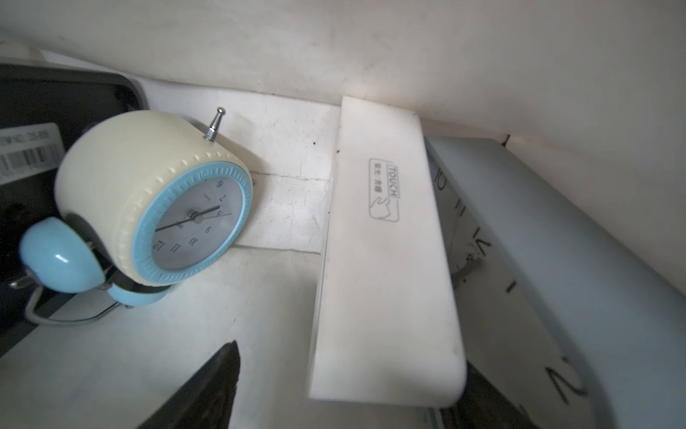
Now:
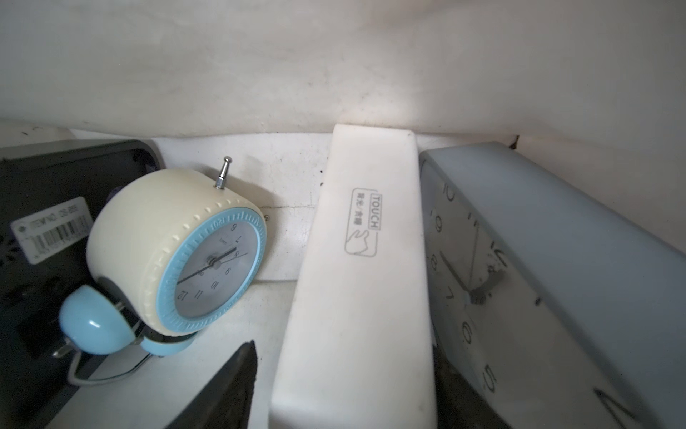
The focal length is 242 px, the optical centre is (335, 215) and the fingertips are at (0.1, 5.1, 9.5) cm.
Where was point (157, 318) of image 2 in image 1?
[131, 262]
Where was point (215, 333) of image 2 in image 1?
[189, 290]
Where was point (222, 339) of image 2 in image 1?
[195, 297]
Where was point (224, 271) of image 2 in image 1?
[204, 229]
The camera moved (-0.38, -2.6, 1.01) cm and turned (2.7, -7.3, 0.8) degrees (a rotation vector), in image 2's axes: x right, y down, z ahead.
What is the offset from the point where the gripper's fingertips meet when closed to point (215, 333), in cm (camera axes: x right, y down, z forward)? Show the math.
In image 1: (189, 290)
Lens distortion: small, but non-square pixels can throw off triangulation
Estimated depth ≈ 16.7 cm
Right of the camera ≈ -8.3 cm
Down from the camera ≈ 7.6 cm
From the fingertips = (right, down, depth) − fingertips = (-8.3, 7.6, 16.7) − (0.1, 5.1, 9.5) = (-8.4, 2.5, 7.2) cm
Between the fingers? no
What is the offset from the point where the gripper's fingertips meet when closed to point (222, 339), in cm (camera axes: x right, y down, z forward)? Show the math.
In image 1: (195, 297)
Lens distortion: small, but non-square pixels can throw off triangulation
Estimated depth ≈ 16.5 cm
Right of the camera ≈ -7.7 cm
Down from the camera ≈ 7.9 cm
From the fingertips = (right, down, depth) − fingertips = (-7.7, 7.9, 16.5) − (0.1, 5.1, 9.5) = (-7.8, 2.8, 7.0) cm
Between the fingers? no
